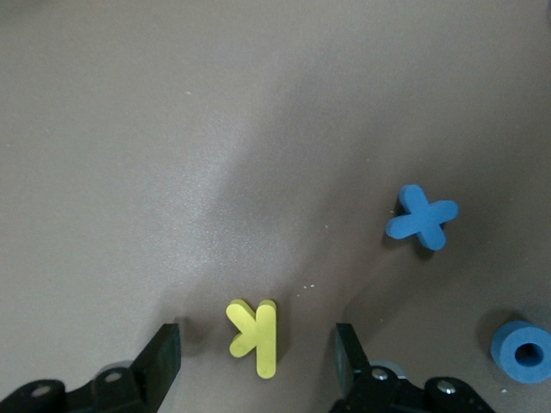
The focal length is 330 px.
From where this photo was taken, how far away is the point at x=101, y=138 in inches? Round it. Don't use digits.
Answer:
Six inches.
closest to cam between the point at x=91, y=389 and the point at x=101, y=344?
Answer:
The point at x=91, y=389.
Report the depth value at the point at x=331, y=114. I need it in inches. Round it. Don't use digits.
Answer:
Six inches.
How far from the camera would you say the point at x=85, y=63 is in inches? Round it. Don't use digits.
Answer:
Six inches.
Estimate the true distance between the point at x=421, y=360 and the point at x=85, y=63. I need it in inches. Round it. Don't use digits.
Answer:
Eight inches.
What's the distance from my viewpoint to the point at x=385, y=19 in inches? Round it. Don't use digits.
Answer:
Six inches.
